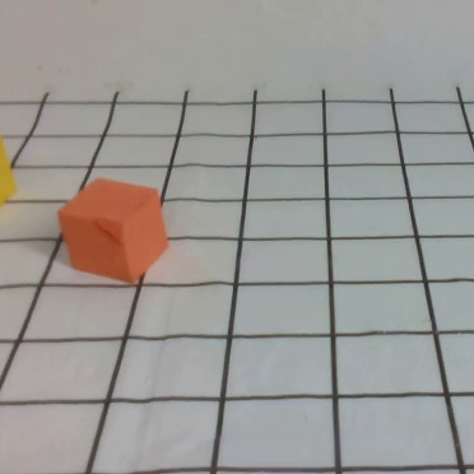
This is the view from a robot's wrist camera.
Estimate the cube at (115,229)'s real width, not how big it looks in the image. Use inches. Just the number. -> 1.8
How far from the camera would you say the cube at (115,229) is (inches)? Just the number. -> 12.5
